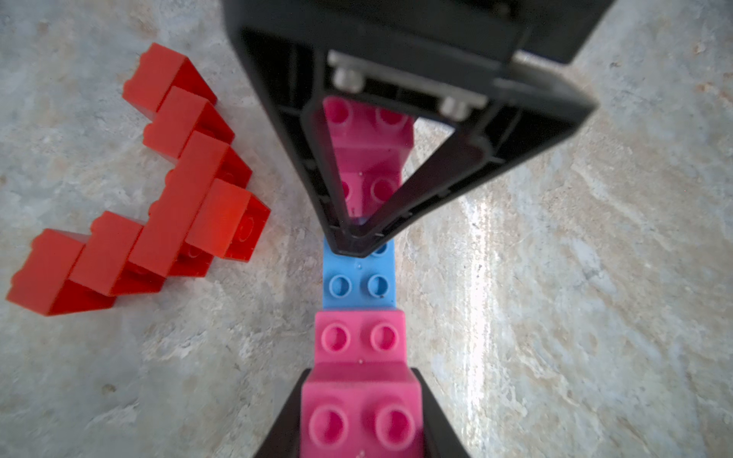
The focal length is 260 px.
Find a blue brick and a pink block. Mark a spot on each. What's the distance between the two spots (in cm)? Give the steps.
Blue brick: pixel (357, 280), depth ≈ 10.4 cm
Pink block: pixel (362, 401), depth ≈ 6.7 cm
Offset across the image ≈ 2.3 cm
Depth offset = 10.4 − 6.7 = 3.7 cm
Distance = √(offset across the image² + depth offset²) = √(2.3² + 3.7²) = 4.4 cm
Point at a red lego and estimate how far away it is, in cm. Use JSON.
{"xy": [166, 69], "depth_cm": 12.7}
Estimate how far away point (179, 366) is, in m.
0.136
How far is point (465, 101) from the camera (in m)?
0.043
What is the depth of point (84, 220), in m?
0.144
